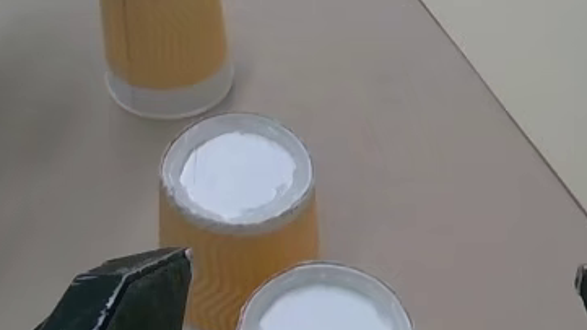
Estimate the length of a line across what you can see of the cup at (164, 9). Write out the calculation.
True size: about 5.6 cm
Edge pixels: (102, 14), (221, 5)
Apparent size = sqrt((221 - 102)^2 + (14 - 5)^2) = 119 px
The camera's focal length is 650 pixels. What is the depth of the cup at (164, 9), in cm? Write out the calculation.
Distance from the camera = focal length * true size / apparent size = 650 * 5.6 / 119 = 30.6 cm
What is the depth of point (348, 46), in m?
0.399
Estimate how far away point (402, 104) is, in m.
0.372
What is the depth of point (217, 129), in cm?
23.0
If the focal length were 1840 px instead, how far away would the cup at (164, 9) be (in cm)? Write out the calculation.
Distance from the camera = focal length * true size / apparent size = 1840 * 5.6 / 119 = 86.6 cm
